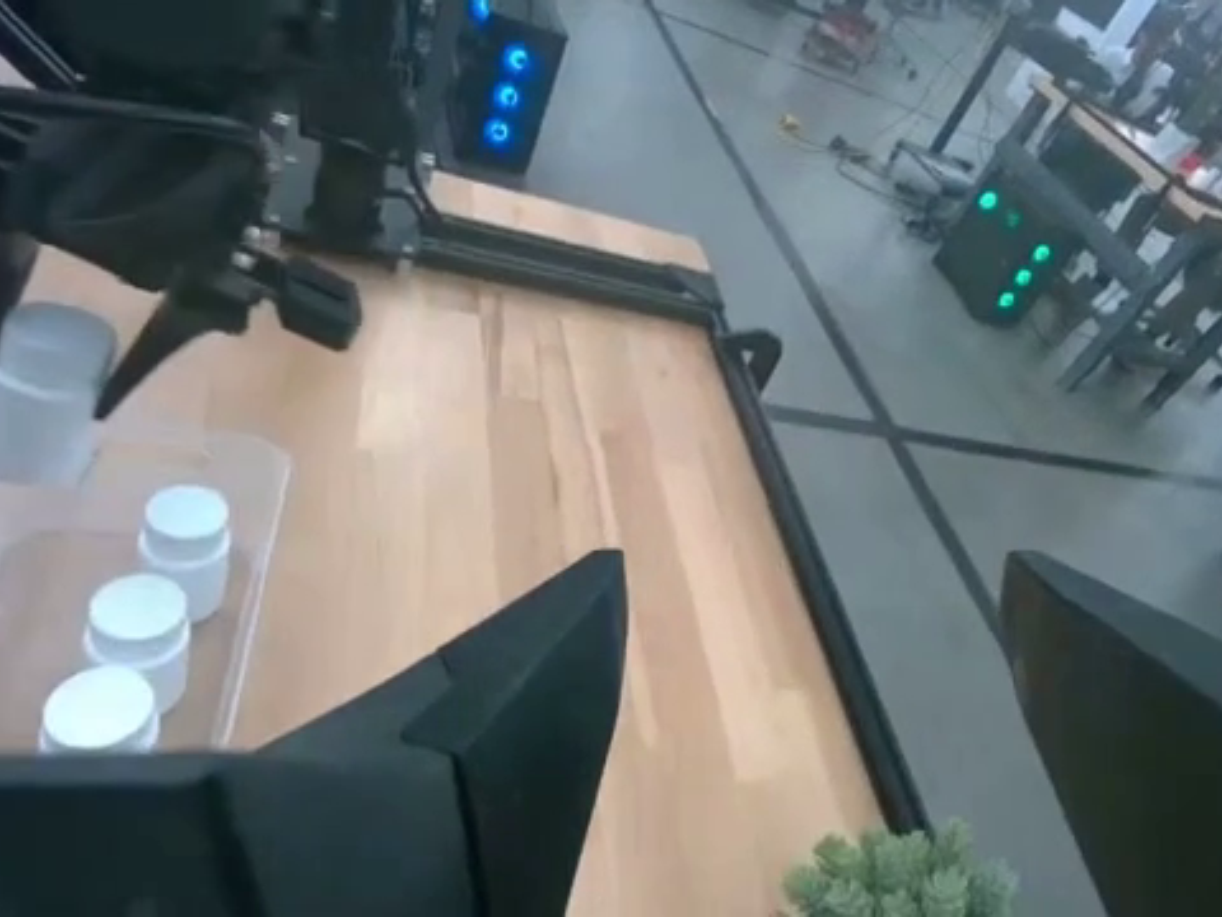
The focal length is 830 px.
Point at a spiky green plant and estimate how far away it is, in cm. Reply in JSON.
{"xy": [894, 874], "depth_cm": 38.0}
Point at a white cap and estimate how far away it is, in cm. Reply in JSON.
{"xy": [103, 701], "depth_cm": 33.8}
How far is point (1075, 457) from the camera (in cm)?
318.1
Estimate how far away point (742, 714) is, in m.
0.563
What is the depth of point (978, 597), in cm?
229.1
